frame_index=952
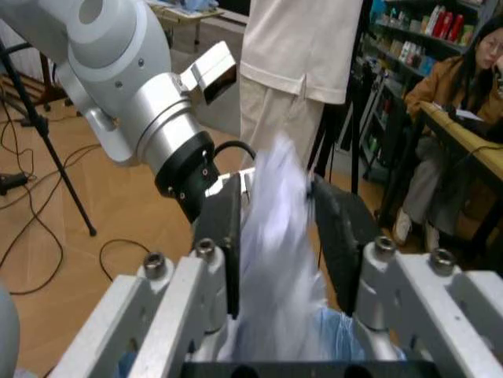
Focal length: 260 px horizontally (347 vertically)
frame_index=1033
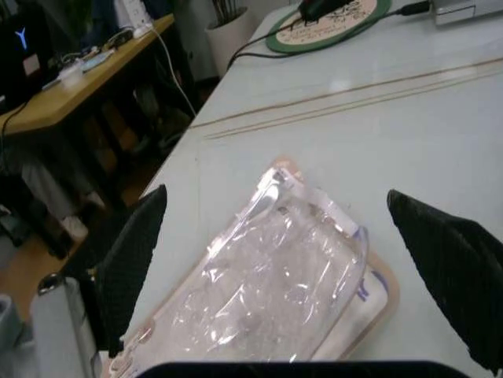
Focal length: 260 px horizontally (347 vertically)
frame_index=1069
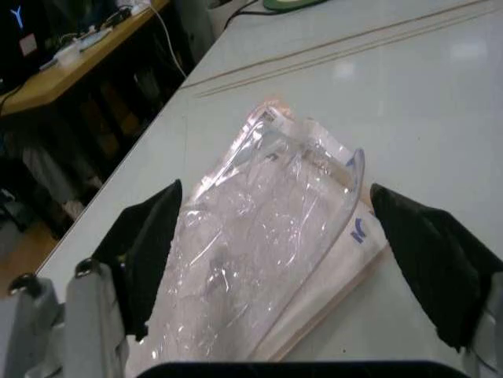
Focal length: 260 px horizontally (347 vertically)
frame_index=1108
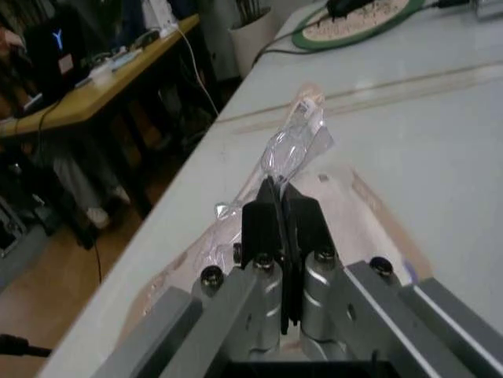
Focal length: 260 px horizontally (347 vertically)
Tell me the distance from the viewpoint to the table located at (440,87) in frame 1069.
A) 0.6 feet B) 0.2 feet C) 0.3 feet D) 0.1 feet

A

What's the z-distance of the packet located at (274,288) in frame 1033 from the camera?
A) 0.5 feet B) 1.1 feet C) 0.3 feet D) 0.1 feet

A

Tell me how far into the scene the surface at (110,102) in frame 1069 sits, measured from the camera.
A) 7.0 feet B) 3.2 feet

A

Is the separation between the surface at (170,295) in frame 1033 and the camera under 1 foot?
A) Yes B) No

A

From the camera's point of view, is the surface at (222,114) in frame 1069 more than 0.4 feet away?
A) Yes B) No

A

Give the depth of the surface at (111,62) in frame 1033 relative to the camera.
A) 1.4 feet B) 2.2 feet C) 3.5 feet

C

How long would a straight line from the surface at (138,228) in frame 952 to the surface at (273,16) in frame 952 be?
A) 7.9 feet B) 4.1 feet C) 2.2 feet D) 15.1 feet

B

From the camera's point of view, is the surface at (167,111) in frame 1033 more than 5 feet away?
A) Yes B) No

A

